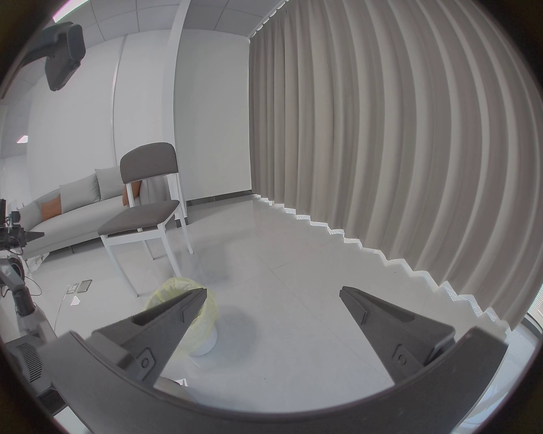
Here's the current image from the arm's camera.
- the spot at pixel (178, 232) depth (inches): 53.2
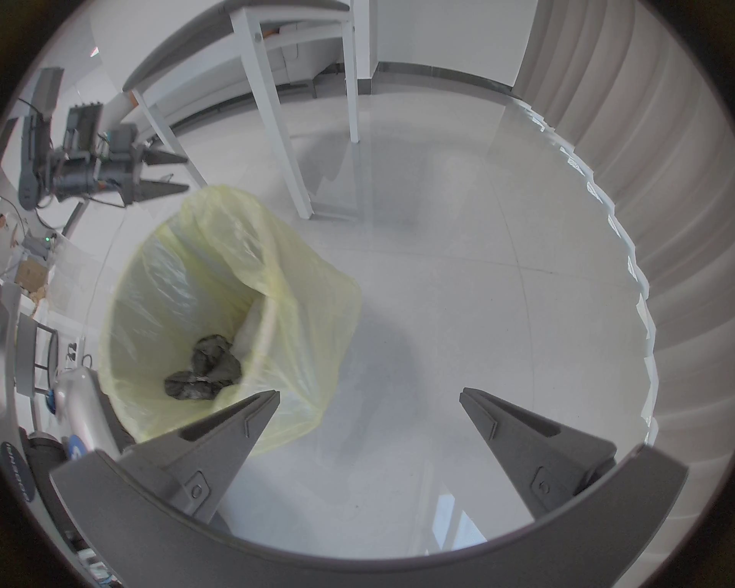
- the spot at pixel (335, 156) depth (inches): 21.0
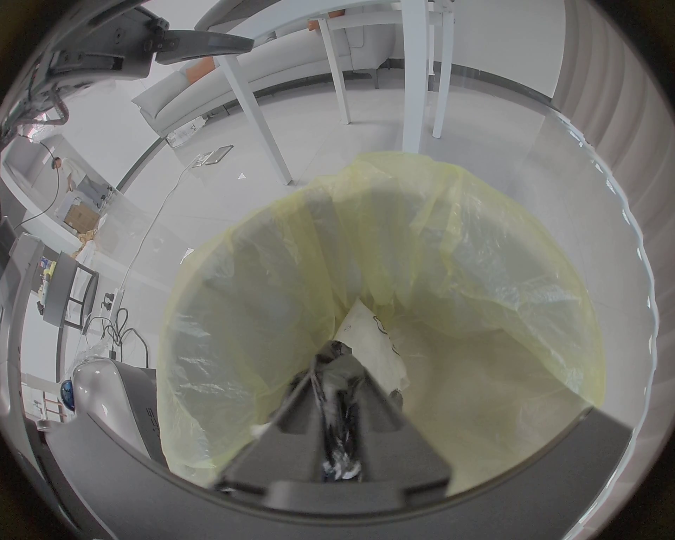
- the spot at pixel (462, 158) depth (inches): 16.1
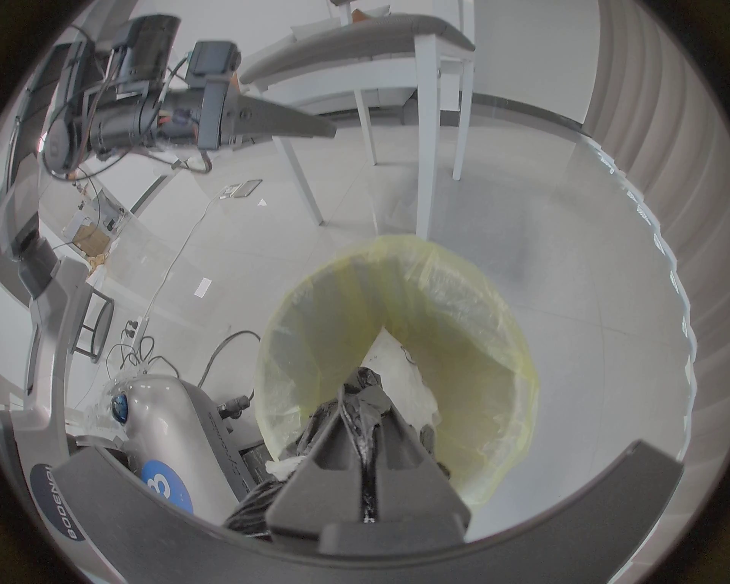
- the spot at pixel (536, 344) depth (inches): 12.5
